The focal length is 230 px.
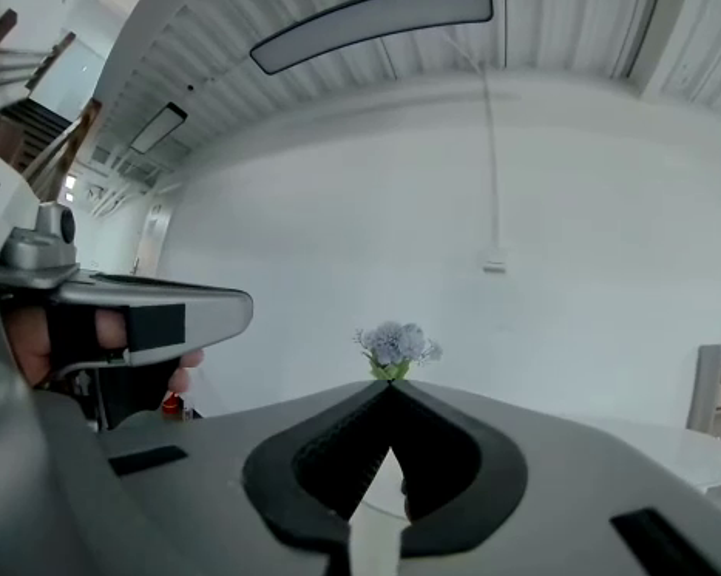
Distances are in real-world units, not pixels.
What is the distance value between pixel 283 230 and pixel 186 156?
8.346ft

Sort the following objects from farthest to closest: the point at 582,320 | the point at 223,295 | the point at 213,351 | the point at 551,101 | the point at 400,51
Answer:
the point at 213,351
the point at 400,51
the point at 551,101
the point at 582,320
the point at 223,295

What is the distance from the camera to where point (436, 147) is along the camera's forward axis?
1026 mm

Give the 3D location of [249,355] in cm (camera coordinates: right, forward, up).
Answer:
(-65.7, 132.5, -40.3)

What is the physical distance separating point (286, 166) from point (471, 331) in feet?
4.996

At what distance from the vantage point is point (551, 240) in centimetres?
74.9

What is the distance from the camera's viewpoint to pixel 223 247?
160.7cm

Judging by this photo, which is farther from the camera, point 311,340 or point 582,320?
point 311,340

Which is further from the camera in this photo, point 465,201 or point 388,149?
point 388,149

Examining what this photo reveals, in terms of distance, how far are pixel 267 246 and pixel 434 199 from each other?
1.008 meters

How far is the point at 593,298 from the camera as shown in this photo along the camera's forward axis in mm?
650

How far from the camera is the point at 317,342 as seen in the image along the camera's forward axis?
1.139m

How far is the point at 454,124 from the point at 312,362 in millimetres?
1438

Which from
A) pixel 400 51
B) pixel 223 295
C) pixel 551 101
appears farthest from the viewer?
pixel 400 51

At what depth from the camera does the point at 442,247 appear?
94.7 cm

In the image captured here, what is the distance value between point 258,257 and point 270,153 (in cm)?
84.2

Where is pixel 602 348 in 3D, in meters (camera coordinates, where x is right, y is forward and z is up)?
(0.911, 0.611, -0.260)

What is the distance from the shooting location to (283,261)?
4.313ft

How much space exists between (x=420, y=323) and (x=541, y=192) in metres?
0.791

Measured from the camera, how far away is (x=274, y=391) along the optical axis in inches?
47.68

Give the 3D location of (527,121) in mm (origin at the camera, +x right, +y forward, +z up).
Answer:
(837, 832, 850)

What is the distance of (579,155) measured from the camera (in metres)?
0.706
